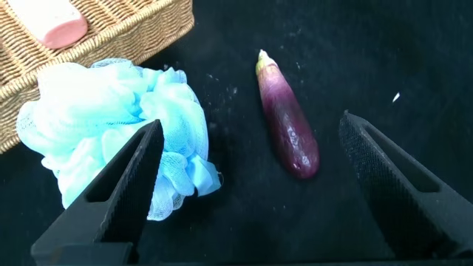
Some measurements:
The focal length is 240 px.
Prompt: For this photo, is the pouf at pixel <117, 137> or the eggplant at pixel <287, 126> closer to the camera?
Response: The pouf.

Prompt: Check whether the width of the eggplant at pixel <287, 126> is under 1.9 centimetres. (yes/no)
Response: No.

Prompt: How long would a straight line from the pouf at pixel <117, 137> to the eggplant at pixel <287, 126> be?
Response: 0.167 metres.

